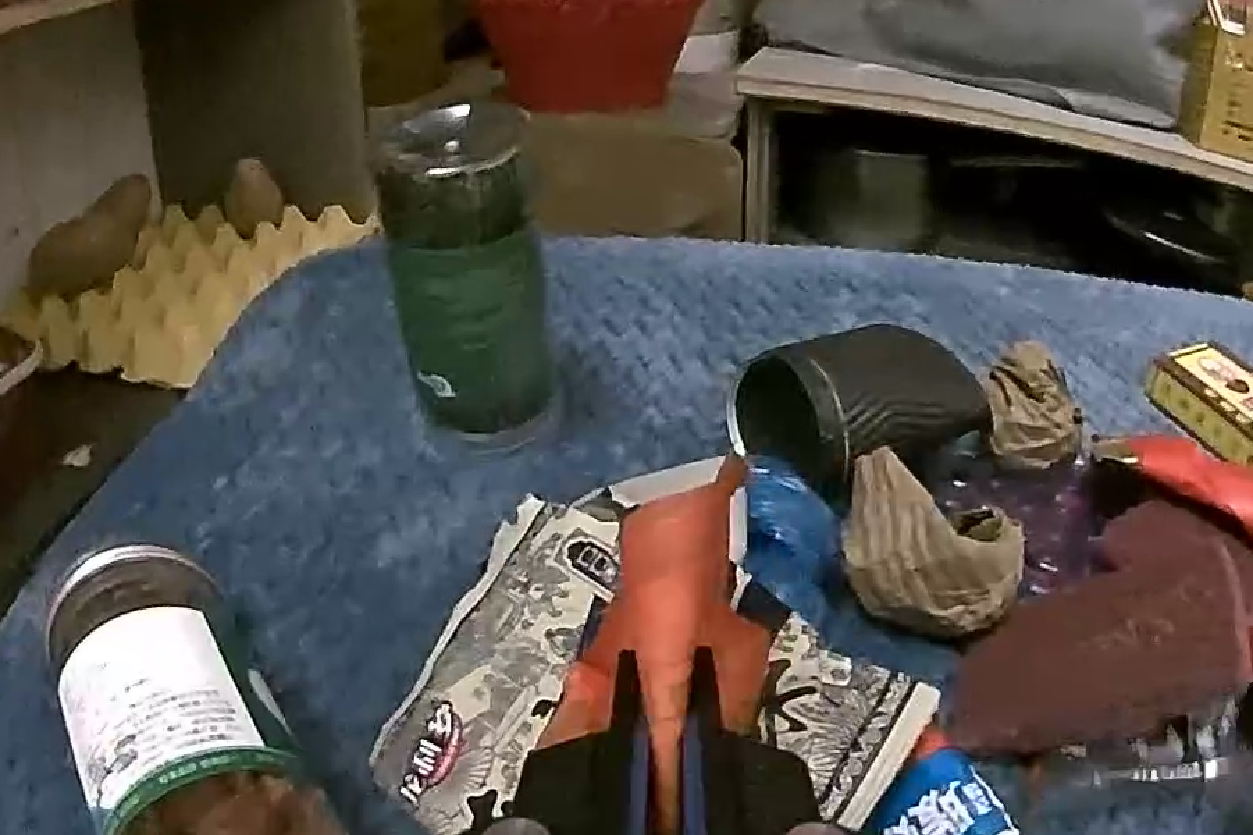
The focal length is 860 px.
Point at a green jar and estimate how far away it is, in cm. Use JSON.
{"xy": [467, 274], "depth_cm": 27.2}
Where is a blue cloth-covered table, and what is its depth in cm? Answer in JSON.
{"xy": [331, 486], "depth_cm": 30.6}
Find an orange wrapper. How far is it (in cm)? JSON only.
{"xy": [671, 594], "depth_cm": 11.7}
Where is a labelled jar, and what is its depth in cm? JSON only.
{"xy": [162, 693], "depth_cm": 16.4}
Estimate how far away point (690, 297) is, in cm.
41.8
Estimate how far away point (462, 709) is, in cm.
19.9
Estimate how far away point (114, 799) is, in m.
0.14
